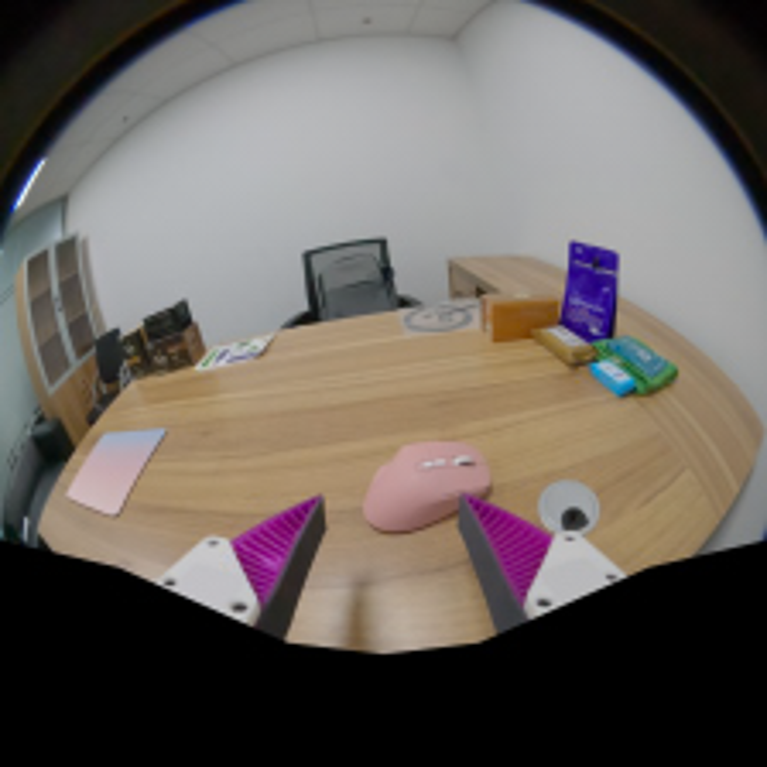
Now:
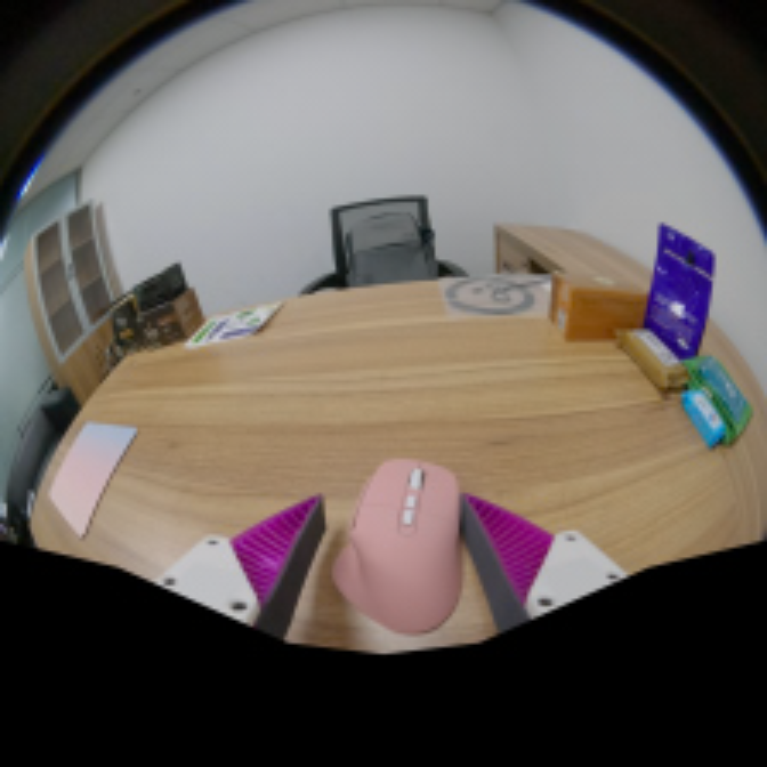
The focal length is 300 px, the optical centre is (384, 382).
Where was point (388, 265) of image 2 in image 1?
[355, 301]
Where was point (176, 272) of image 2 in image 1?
[183, 307]
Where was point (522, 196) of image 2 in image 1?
[473, 229]
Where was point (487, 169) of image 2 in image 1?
[441, 206]
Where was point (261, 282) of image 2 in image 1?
[238, 322]
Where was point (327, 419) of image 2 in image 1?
[326, 403]
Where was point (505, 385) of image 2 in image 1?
[445, 373]
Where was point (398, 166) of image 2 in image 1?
[361, 209]
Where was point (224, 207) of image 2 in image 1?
[202, 249]
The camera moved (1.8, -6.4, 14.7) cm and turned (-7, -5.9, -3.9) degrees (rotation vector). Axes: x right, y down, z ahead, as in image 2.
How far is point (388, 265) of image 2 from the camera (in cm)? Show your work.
In image 1: (355, 301)
Lens distortion: small
Corrected for the turn = (355, 301) rotated by (7, 5.9, 3.9) degrees = (392, 260)
Shift in y = 260 - 265 = -5 px, too small to triangulate
Depth by eye: about 106.2 cm
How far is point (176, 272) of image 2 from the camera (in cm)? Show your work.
In image 1: (183, 307)
Lens distortion: too large to triangulate
Depth by eye: about 50.8 cm
